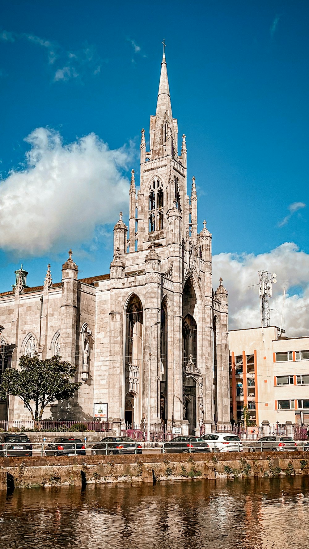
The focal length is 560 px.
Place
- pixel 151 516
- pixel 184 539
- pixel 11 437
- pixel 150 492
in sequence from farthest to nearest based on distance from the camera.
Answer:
pixel 11 437 > pixel 150 492 > pixel 151 516 > pixel 184 539

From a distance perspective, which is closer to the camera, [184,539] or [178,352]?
[184,539]

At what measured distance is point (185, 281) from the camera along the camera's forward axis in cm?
6419

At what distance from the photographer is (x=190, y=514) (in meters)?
21.8

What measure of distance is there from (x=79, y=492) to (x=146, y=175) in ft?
167

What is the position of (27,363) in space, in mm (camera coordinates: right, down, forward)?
(-11155, 7848, 48781)

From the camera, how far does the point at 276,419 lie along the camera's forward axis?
7656 centimetres

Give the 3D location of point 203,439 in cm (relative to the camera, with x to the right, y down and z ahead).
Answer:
(347, 1162, 3912)

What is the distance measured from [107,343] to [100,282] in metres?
7.31

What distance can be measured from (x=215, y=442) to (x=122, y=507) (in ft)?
50.7

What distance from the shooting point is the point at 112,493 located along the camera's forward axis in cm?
2645

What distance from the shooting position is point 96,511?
867 inches

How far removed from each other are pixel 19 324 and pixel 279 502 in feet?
138

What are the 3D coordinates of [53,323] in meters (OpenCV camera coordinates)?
(-10.70, 5.16, 59.00)

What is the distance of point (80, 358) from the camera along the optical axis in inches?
2239

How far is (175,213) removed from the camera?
206 ft

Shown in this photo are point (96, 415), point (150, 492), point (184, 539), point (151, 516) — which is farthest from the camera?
point (96, 415)

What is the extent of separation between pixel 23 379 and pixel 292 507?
29432 millimetres

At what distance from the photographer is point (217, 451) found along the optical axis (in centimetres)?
3688

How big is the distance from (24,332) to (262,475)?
3441 centimetres

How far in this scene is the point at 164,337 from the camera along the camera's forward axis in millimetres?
59188

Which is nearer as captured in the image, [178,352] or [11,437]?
[11,437]

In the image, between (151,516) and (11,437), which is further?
(11,437)
